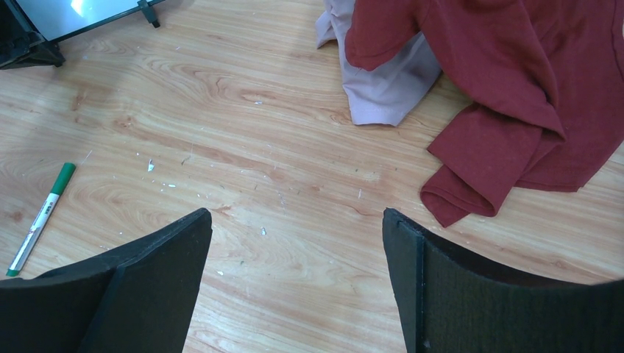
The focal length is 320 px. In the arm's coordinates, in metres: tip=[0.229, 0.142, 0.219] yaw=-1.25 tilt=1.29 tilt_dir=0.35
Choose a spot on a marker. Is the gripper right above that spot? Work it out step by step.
Marker: at (68, 169)
Where the gripper would land: (320, 271)
Error right in the picture ≈ -0.320 m
Error up in the picture ≈ 0.125 m
Picture right, in the arm's axes = (cos(yaw), sin(yaw)) = (cos(-1.25), sin(-1.25)) = (0.315, -0.949)
Picture up, in the arm's axes = (-sin(yaw), cos(yaw)) = (0.949, 0.315)
Move = error right × picture right + error up × picture up = -0.320 × (0.315, -0.949) + 0.125 × (0.949, 0.315) = (0.018, 0.343) m
New position = tip + move = (0.229, 0.142) + (0.018, 0.343) = (0.247, 0.485) m
Length of the move = √(0.018² + 0.343²) = 0.343 m
Lined up (within 0.02 m)? 0.343 ≥ 0.02, so no
